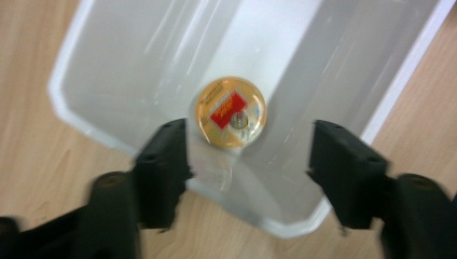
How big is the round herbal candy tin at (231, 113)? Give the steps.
Physical size ≈ 6.8 cm
Opposite edges: (231, 77), (231, 147)
Apparent size = 147 - 77 = 70 px
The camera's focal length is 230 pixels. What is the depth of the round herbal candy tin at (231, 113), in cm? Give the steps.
Distance from the camera = focal length · physical size / apparent size = 230 · 6.8 / 70 = 22.3 cm
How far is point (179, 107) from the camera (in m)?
0.260
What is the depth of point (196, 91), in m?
0.257
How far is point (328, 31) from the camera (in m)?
0.243
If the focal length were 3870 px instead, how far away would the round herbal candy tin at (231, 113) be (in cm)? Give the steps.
Distance from the camera = focal length · physical size / apparent size = 3870 · 6.8 / 70 = 375.9 cm
